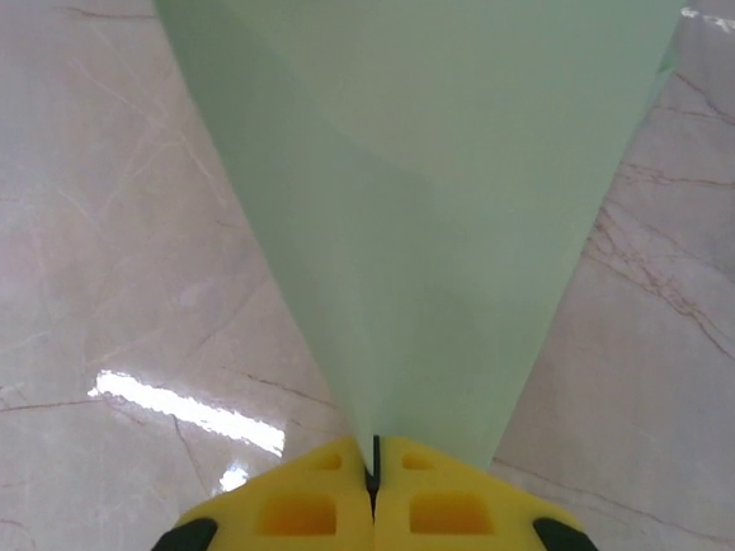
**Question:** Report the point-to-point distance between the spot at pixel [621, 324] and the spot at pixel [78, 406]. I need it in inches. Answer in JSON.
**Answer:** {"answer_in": 4.5}

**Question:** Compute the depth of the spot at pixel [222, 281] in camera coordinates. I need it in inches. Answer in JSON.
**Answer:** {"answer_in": 4.0}

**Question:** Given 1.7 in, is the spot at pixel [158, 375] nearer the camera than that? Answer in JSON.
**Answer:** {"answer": false}

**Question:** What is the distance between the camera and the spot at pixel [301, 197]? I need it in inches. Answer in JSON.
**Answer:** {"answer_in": 3.9}

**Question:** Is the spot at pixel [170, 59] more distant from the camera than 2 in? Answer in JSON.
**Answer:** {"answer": true}

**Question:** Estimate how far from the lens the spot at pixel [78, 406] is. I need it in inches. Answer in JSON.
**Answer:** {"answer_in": 4.2}

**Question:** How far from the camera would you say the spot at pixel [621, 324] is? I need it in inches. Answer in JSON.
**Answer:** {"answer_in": 3.7}

